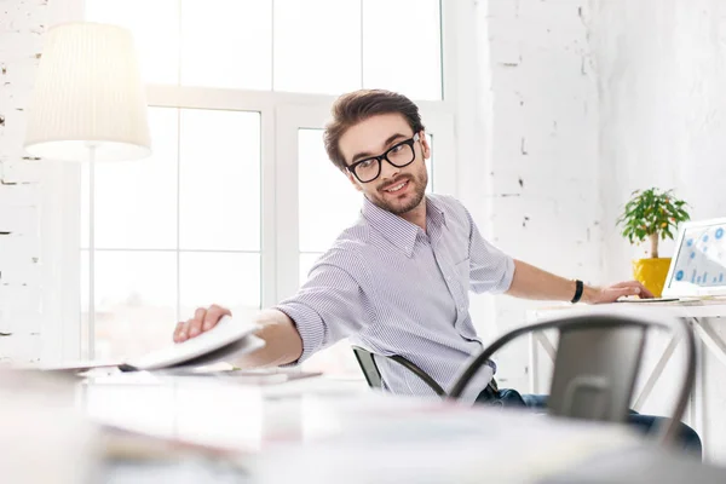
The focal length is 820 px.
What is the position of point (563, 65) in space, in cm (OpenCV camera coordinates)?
(77, -68, 318)

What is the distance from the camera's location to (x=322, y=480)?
256 mm

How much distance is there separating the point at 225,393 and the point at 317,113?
8.56 feet

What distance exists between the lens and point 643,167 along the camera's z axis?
2.94 metres

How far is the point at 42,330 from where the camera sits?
264 cm

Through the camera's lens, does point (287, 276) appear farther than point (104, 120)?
Yes

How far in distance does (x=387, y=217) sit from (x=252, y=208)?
1255 millimetres

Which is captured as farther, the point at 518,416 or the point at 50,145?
the point at 50,145

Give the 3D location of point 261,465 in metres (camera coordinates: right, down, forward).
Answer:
(-0.04, 0.08, 0.29)

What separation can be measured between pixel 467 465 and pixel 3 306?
8.60ft

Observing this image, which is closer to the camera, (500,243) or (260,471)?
(260,471)

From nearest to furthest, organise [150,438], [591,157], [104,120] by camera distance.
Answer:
[150,438] < [104,120] < [591,157]

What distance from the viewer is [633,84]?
3012 mm

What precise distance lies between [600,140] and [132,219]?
1785 millimetres

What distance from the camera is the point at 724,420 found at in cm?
257

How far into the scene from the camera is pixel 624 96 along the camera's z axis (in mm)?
3068

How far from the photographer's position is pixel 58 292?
9.03ft

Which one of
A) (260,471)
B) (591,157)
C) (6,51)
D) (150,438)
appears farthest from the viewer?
(591,157)

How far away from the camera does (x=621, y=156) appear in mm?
3064

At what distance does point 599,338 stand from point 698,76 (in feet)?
6.15

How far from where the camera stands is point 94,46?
7.54 ft

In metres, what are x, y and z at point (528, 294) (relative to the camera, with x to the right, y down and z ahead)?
(0.45, 0.14, 2.25)

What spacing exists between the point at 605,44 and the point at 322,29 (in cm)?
110
